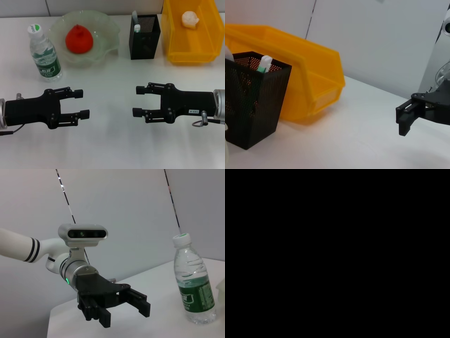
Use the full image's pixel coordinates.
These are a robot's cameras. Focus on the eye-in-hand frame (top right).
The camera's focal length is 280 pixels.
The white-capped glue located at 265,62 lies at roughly 35.0 centimeters from the camera.
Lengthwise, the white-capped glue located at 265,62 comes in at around 2.3 centimeters.
